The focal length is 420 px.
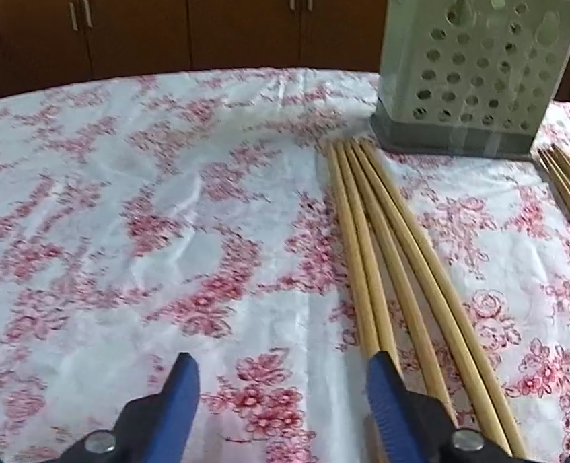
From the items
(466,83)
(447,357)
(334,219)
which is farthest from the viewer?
(466,83)

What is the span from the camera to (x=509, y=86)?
242mm

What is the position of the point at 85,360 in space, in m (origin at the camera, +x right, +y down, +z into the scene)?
(-0.083, 0.052, 0.152)

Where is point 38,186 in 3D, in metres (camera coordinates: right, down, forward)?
(-0.165, -0.033, 0.242)

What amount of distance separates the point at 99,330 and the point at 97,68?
1.457 meters

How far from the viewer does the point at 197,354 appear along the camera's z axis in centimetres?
15.8

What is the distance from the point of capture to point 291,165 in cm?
25.8

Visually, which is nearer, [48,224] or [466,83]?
[48,224]

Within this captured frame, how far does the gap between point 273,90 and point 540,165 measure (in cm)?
23.1

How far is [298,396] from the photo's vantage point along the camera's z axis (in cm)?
14.5

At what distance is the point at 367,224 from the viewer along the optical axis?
0.219 meters

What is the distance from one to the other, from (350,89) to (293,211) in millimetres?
184

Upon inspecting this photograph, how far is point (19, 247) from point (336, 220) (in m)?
0.179

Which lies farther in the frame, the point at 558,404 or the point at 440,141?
the point at 440,141

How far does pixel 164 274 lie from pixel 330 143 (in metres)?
0.145

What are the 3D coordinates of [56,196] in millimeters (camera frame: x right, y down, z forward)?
(-145, -25, 234)

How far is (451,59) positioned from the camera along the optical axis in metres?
0.229

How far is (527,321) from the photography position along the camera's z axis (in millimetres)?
171

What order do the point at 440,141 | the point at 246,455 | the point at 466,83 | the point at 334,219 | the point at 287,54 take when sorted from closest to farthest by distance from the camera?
the point at 246,455
the point at 334,219
the point at 466,83
the point at 440,141
the point at 287,54

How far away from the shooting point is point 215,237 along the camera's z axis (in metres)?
0.208

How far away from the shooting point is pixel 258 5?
4.014 ft

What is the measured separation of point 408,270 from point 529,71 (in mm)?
173
